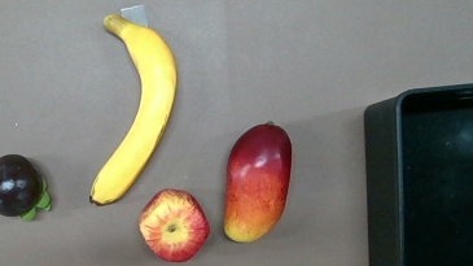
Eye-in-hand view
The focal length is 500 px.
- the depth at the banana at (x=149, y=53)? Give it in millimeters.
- 488 mm, roughly.
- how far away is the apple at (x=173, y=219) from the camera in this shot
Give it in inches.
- About 19.1 in.
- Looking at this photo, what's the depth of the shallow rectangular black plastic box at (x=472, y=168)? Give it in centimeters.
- Roughly 53.6 cm from the viewpoint.
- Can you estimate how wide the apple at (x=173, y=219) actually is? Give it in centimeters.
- About 6.7 cm across.
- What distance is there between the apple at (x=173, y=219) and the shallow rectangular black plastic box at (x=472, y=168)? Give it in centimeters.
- Straight line: 33.1 cm.
